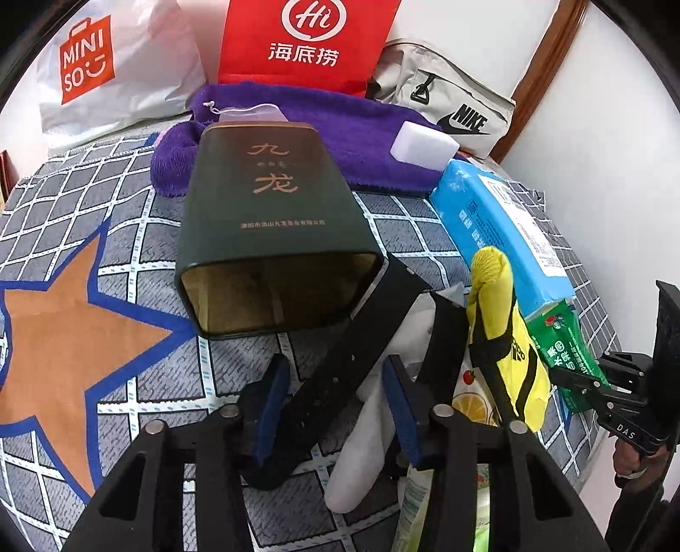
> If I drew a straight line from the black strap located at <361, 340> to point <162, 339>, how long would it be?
3.9 inches
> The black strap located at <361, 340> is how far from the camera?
4.5 inches
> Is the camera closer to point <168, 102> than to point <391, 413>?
No
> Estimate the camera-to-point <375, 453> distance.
3.7 inches
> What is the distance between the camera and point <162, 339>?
4.3 inches
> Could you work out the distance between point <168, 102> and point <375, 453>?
15.2 inches
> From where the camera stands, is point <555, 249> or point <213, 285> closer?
Point <213, 285>
